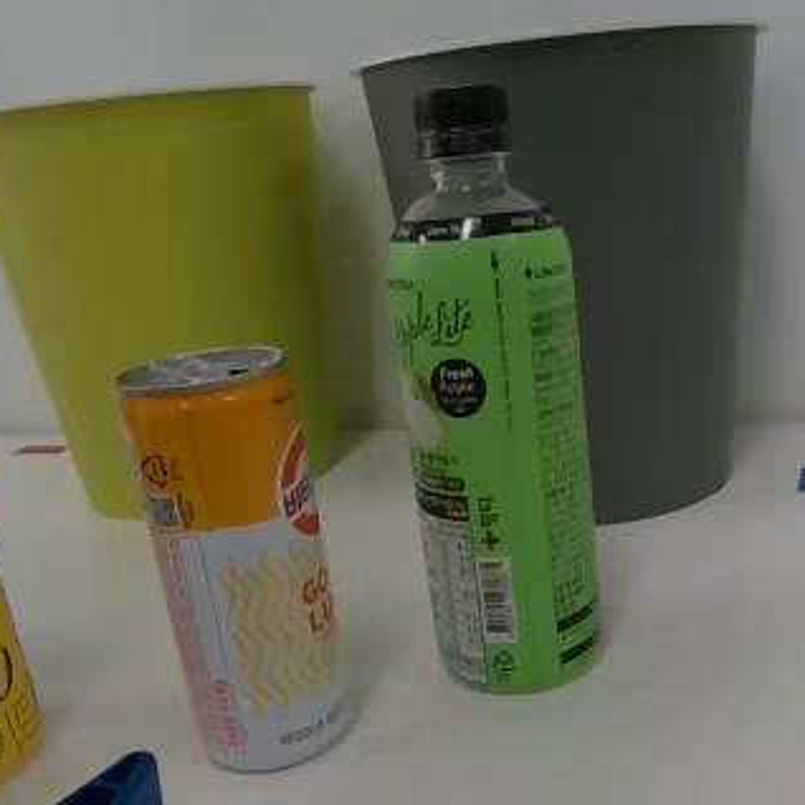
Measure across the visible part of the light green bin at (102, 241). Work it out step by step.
True size: about 16.1 cm
Edge pixels: (22, 316), (314, 288)
Size in pixels = sqrt((314 - 22)^2 + (316 - 288)^2) = 293 px
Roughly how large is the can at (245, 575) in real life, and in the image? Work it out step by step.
True size: about 13.8 cm
Edge pixels: (198, 353), (286, 766)
Size in pixels = sqrt((286 - 198)^2 + (766 - 353)^2) = 422 px
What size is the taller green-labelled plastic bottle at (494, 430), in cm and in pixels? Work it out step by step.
True size: about 20.6 cm
Edge pixels: (461, 86), (519, 691)
Size in pixels = sqrt((519 - 461)^2 + (691 - 86)^2) = 608 px
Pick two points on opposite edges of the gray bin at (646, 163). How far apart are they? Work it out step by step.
True size: about 22.7 cm
Edge pixels: (556, 35), (610, 521)
Size in pixels = sqrt((610 - 556)^2 + (521 - 35)^2) = 489 px
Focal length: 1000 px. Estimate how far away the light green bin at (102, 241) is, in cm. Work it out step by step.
Depth = focal length * true size / size in pixels = 1000 * 16.1 / 293 = 54.9 cm
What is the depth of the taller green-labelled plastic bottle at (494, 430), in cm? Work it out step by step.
Depth = focal length * true size / size in pixels = 1000 * 20.6 / 608 = 33.9 cm
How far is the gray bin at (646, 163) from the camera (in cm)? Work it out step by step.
Depth = focal length * true size / size in pixels = 1000 * 22.7 / 489 = 46.4 cm
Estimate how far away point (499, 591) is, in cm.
34.5
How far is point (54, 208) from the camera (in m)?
0.504
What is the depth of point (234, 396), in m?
0.291
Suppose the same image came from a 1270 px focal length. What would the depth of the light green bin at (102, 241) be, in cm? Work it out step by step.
Depth = focal length * true size / size in pixels = 1270 * 16.1 / 293 = 69.8 cm
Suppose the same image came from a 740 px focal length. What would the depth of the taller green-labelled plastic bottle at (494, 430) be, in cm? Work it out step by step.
Depth = focal length * true size / size in pixels = 740 * 20.6 / 608 = 25.1 cm
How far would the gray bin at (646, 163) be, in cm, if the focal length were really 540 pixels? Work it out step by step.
Depth = focal length * true size / size in pixels = 540 * 22.7 / 489 = 25.1 cm
